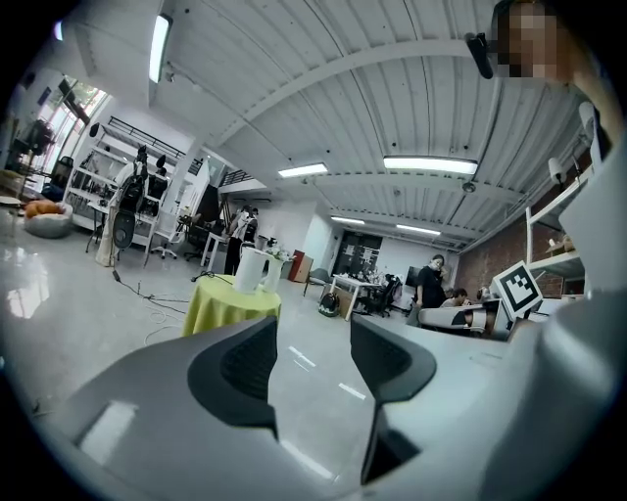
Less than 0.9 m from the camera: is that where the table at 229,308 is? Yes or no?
yes
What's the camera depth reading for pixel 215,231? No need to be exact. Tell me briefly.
Roughly 3.2 m.
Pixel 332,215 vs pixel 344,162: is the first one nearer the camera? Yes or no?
no
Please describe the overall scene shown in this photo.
The photo shows a spacious indoor workspace with a glossy floor, a white ribbed ceiling and several people in view. A table covered with a yellow-green cloth stands on the left side of the centre, with shelves, desks and assorted equipment further back. Two dark gripper jaws are visible in the foreground.
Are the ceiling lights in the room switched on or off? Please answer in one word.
On
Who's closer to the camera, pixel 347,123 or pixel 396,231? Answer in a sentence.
That's pixel 347,123.
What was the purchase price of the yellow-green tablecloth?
The price of the tablecloth cannot be determined from the photo.
